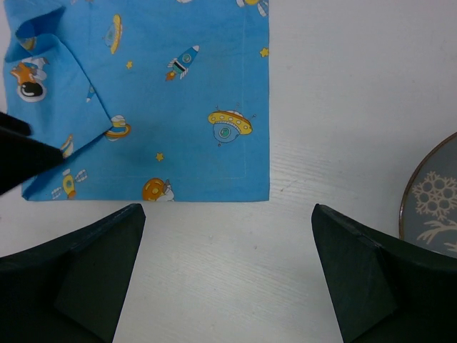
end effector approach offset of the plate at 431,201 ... 6.2 centimetres.
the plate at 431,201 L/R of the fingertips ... Right.
